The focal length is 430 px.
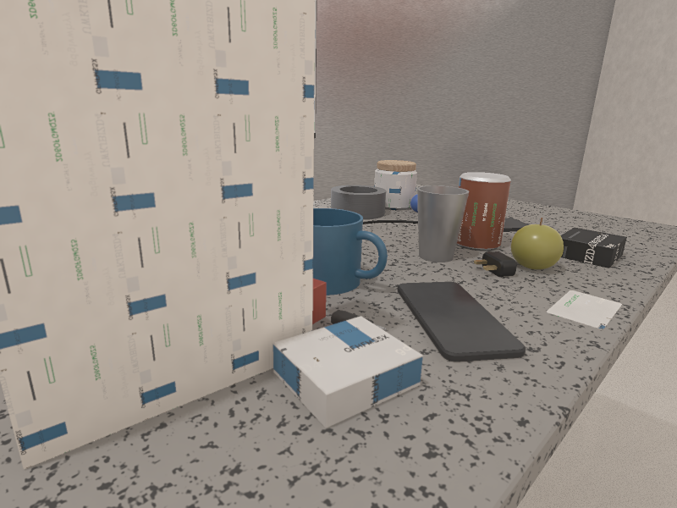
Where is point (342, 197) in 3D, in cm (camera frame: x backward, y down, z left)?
(-81.8, -10.7, -0.7)

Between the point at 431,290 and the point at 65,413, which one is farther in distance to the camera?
the point at 431,290

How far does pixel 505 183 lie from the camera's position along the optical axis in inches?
24.54

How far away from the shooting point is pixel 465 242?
65.6 cm

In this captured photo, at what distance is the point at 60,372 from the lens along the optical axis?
9.53 inches

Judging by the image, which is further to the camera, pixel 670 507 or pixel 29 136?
pixel 670 507

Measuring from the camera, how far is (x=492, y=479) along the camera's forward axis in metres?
0.246

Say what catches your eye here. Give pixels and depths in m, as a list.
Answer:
- card (585, 309): 0.464 m
- jar (397, 182): 0.883 m
- cup (439, 221): 0.574 m

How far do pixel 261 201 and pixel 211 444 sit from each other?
0.523 ft

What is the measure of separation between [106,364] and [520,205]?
0.941 metres

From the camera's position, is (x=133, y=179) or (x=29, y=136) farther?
(x=133, y=179)

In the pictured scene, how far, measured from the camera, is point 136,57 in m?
0.226

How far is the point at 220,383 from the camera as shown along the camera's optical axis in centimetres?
31.4

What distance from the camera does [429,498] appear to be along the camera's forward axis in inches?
9.16

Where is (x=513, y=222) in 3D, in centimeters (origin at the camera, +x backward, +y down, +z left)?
(-80.5, -6.0, -32.8)

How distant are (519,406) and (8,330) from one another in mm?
319

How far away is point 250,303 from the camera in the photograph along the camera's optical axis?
1.027 ft

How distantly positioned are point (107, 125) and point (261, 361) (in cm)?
19.6
